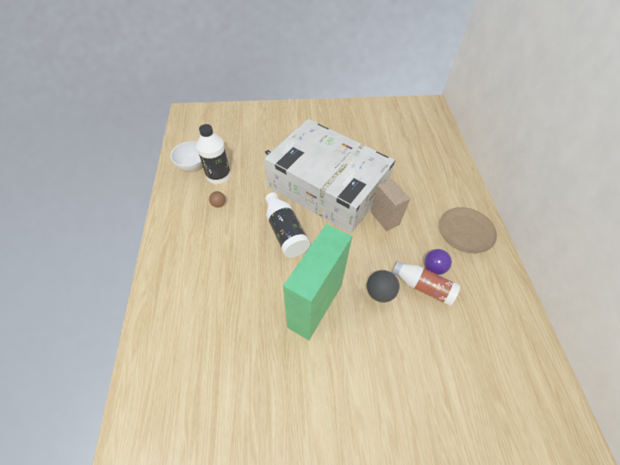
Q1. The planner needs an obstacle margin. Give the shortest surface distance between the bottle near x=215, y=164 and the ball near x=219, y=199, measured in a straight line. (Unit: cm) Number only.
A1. 5

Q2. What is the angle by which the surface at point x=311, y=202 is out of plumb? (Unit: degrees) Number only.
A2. 0

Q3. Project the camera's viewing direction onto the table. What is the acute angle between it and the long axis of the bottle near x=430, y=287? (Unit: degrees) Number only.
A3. 62

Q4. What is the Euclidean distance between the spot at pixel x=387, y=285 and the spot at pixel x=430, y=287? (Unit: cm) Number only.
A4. 10

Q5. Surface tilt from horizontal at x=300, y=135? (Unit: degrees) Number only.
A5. 0

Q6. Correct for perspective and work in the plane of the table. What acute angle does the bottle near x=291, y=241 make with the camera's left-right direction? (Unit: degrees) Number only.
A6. 66

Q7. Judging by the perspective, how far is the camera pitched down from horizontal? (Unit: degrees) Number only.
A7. 56

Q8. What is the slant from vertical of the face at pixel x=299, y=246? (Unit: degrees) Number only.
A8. 0

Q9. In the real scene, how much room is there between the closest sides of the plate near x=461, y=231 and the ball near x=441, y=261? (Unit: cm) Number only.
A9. 5

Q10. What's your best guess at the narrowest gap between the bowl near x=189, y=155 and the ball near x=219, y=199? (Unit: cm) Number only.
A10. 10

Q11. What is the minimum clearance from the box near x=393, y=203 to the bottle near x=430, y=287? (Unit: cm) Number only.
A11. 10

